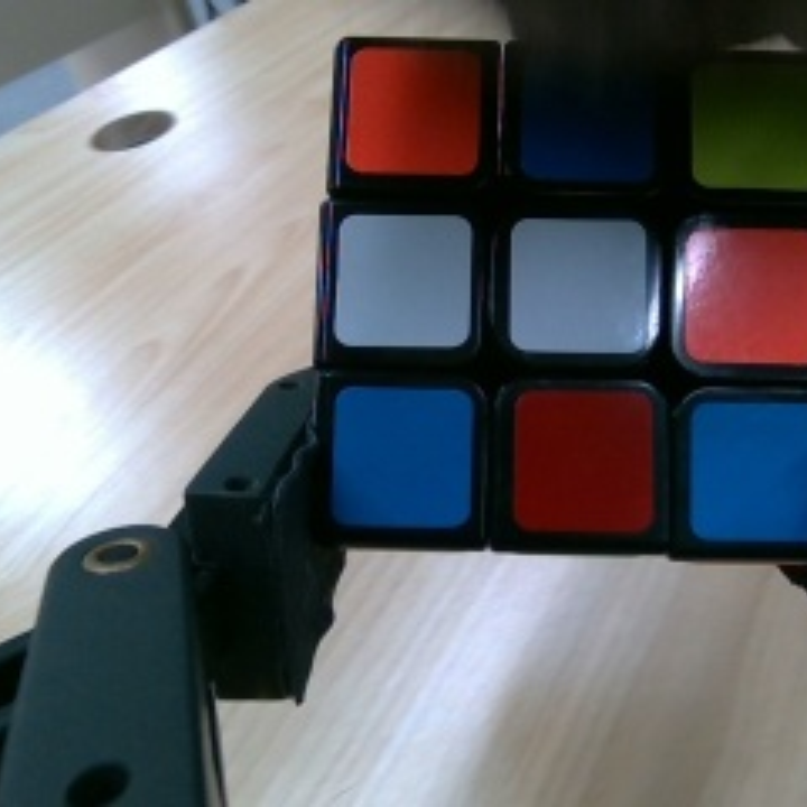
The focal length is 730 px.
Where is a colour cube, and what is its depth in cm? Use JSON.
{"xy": [576, 290], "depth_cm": 8.5}
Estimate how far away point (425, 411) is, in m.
0.085
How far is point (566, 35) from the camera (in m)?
0.087
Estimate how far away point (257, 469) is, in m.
0.076
